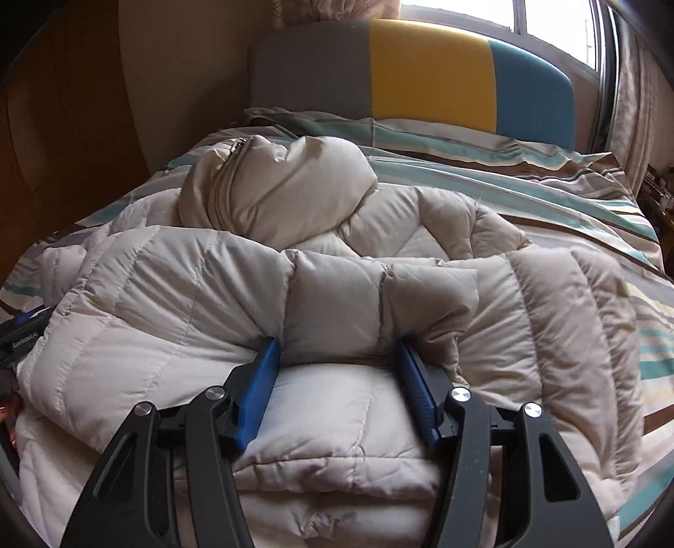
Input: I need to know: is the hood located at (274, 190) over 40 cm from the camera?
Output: no
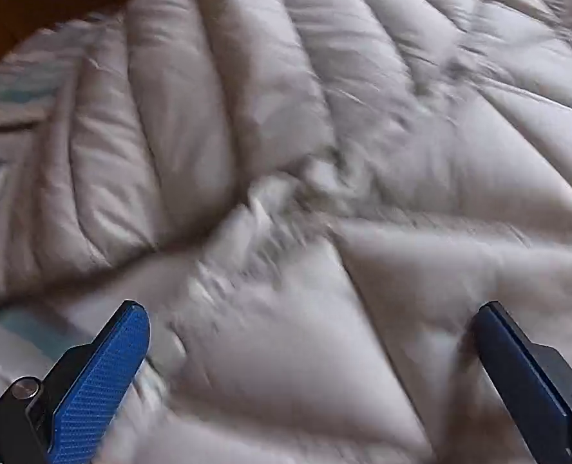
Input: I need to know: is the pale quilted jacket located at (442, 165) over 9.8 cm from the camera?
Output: yes
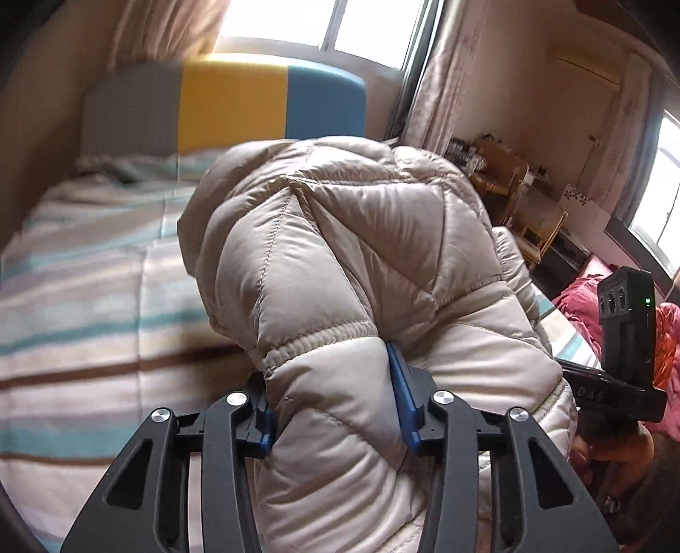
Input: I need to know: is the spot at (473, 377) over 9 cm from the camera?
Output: yes
